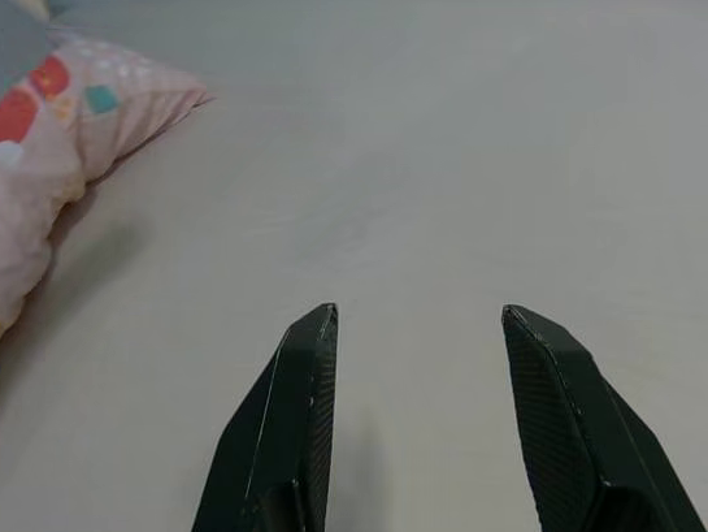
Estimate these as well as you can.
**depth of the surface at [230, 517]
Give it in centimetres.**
Maybe 6.5 cm.

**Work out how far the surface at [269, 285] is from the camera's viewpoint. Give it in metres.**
Depth: 0.458 m.

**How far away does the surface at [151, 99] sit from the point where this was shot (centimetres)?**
That's 61.3 cm.

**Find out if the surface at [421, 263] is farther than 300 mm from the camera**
Yes

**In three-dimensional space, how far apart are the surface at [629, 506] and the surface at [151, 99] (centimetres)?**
Looks like 64.8 cm.

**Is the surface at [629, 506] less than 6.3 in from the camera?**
Yes

